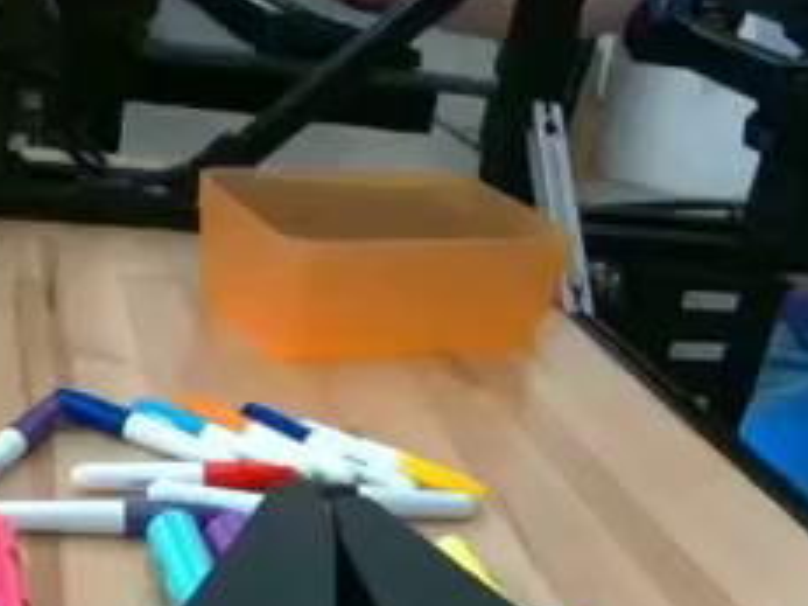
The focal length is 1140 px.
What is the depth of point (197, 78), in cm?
111.1
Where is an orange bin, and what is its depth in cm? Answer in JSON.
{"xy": [372, 264], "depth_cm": 58.8}
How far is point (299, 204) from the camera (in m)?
0.69
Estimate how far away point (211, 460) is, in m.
0.48
